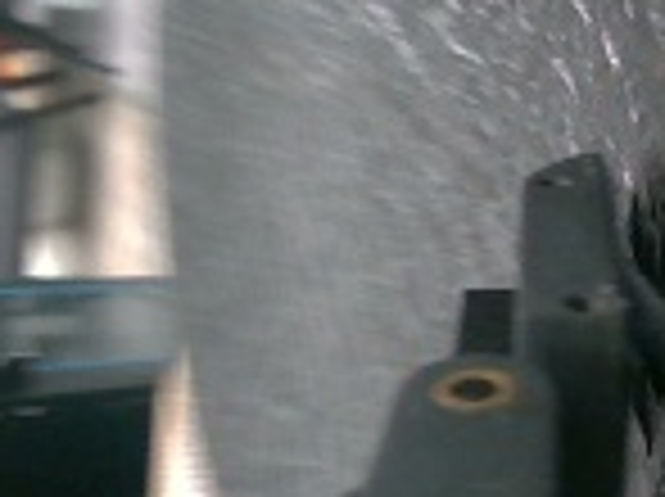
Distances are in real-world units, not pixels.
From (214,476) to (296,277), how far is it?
0.181ft

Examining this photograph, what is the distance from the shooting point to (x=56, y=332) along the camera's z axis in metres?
1.614

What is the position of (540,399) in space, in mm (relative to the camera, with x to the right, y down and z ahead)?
(15, 11, 71)

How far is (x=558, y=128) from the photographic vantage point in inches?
5.45

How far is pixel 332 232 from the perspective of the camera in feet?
0.685

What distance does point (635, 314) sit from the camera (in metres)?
0.084

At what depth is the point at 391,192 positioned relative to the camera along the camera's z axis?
18.9cm

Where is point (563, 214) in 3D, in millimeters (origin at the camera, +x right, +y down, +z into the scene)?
(23, -3, 95)

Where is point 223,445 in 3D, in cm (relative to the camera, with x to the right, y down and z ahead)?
(-2.4, 4.6, 24.1)

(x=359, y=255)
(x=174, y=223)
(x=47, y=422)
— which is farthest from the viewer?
(x=47, y=422)

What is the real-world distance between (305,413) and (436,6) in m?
0.092

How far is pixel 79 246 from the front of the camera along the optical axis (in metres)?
3.621

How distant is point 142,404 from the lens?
1.363 metres

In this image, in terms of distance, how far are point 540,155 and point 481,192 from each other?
2.1 cm

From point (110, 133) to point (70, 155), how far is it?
374mm

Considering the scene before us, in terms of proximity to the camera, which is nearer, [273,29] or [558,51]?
[558,51]

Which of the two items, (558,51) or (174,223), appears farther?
(174,223)

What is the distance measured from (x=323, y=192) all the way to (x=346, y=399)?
0.142ft

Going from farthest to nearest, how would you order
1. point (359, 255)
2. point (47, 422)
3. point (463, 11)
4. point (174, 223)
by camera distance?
point (47, 422), point (174, 223), point (359, 255), point (463, 11)

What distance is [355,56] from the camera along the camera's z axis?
7.78 inches

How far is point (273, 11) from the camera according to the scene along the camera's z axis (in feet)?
0.724

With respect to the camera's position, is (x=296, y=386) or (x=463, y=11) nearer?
(x=463, y=11)

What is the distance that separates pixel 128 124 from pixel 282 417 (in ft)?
9.579
